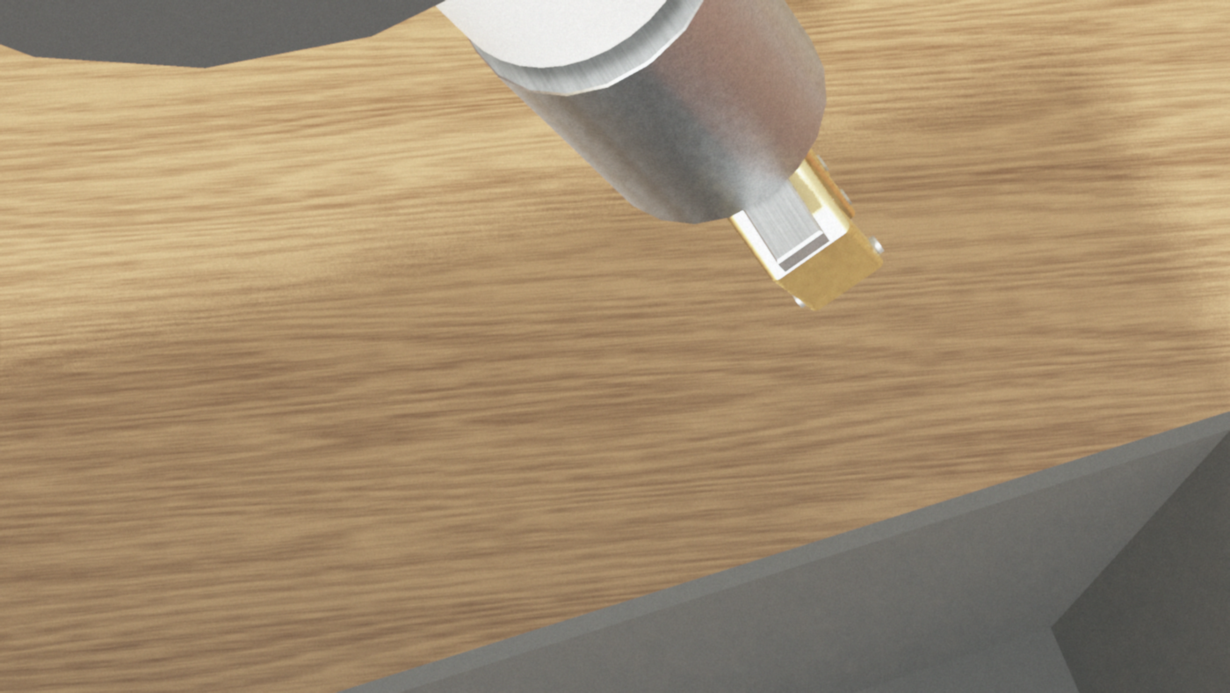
Q1. From where this photo was taken, how far away is the spot at column 802, row 62, in inches?
A1. 14.8 inches.

Q2. From where this photo was taken, how far away is the spot at column 33, row 547, in inches?
A2. 23.3 inches.

Q3. From where this photo was taken, how far away is the spot at column 487, row 105, in inches?
A3. 26.2 inches.

